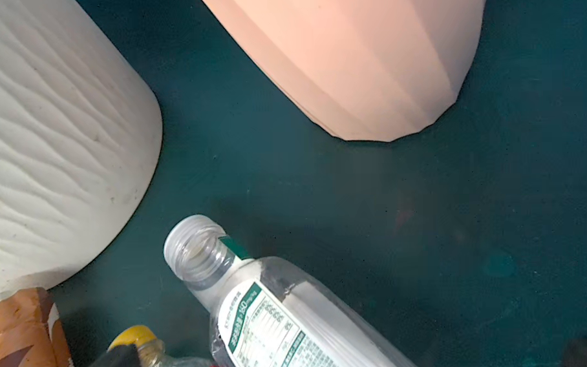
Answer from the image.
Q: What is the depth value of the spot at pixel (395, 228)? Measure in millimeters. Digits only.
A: 307
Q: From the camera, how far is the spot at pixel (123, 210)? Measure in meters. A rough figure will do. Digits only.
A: 0.38
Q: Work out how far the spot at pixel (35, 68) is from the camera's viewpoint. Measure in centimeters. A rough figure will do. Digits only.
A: 28
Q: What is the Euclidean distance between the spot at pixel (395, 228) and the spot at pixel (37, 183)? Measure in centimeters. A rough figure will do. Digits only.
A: 24
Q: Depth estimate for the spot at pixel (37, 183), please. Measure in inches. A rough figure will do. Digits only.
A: 12
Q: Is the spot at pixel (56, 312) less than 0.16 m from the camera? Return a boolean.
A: false
